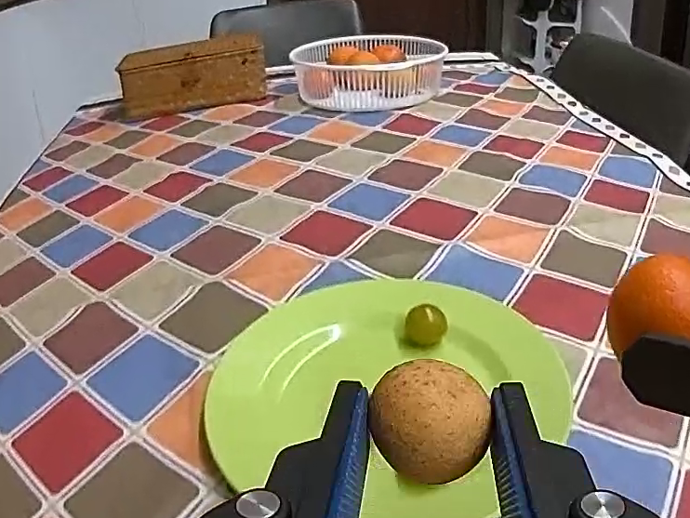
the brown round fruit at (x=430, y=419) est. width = 1.0 inches
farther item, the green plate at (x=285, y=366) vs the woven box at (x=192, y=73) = the woven box
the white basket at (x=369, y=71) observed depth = 33.3 inches
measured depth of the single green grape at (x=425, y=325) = 15.0 inches
